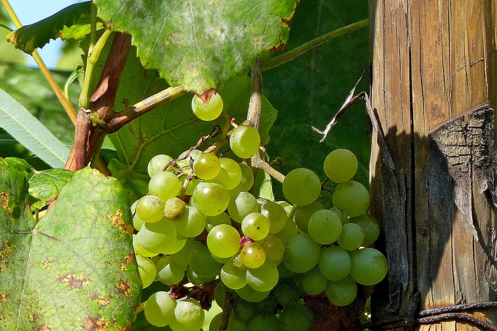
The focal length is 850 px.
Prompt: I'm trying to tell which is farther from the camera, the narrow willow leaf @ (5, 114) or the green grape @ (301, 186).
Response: The narrow willow leaf.

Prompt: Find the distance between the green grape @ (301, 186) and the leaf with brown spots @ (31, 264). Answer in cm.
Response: 11.3 cm.

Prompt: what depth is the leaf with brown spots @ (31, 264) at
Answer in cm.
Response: 33.7 cm.

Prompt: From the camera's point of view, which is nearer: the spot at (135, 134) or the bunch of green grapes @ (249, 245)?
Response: The bunch of green grapes @ (249, 245).

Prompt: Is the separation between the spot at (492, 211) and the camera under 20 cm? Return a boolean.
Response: False

